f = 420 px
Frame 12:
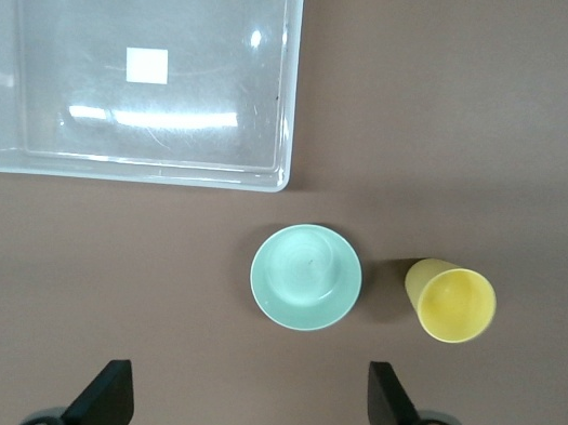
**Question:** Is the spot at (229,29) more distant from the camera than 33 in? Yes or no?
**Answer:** no

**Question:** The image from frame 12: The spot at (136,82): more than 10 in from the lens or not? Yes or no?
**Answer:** yes

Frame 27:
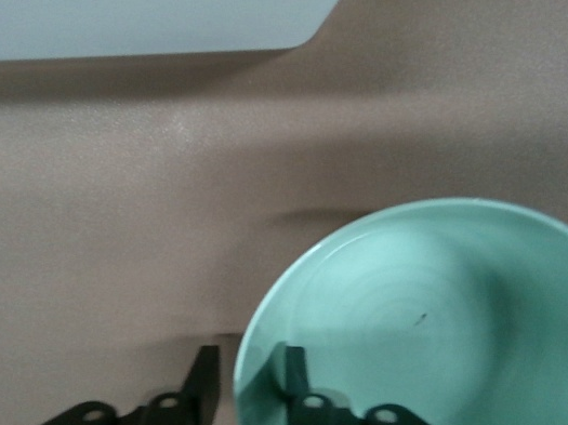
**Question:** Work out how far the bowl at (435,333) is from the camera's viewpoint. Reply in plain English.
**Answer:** The distance between the lens and the bowl at (435,333) is 6.1 in.

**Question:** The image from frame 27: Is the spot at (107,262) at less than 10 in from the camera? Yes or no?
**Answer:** yes

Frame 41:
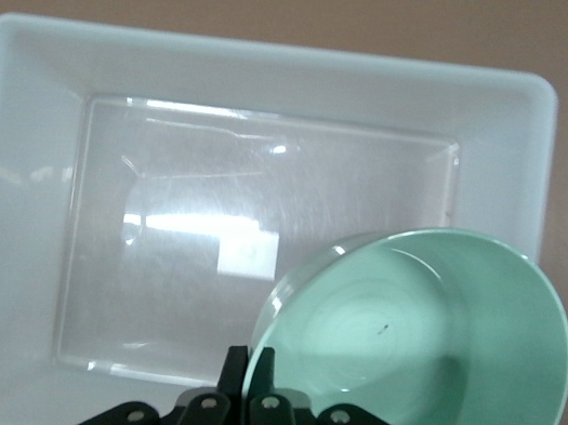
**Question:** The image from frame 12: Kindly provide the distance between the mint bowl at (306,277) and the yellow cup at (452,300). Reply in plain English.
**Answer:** Measured point to point, the mint bowl at (306,277) and the yellow cup at (452,300) are 6.6 in apart.

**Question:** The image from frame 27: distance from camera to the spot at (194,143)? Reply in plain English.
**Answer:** The camera sees the spot at (194,143) at a depth of 5.9 in.

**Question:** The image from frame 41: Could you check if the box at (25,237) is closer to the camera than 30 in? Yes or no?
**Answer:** yes

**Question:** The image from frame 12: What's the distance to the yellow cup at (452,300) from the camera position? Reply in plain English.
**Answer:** The yellow cup at (452,300) sits 18.7 in from the camera.

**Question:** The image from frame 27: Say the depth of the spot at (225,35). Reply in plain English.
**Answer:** The distance between the camera and the spot at (225,35) comes out to 5.7 in.

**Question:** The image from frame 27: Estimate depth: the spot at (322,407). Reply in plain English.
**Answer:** The spot at (322,407) is at a depth of 4.5 in.

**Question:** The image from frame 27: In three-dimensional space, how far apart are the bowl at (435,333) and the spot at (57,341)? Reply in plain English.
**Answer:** distance from the bowl at (435,333) to the spot at (57,341) is roughly 5.8 in

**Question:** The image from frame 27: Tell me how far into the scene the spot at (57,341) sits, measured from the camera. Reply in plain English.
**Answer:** From the lens, the spot at (57,341) is about 6.4 in away.

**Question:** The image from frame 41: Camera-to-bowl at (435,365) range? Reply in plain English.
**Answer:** The bowl at (435,365) lies at roughly 7.7 in from the camera.

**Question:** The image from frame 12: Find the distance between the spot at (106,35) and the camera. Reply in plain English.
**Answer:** The depth of the spot at (106,35) is 18.0 in.

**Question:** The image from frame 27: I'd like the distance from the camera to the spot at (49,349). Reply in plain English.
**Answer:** From where the picture was taken, the spot at (49,349) is about 6.5 in away.

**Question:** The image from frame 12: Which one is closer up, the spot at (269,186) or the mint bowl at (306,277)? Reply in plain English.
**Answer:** In the depth comparison of the spot at (269,186) and the mint bowl at (306,277), the closer one is the spot at (269,186).

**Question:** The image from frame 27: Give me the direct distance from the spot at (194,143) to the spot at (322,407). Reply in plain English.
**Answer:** The distance from the spot at (194,143) to the spot at (322,407) is 3.8 in.

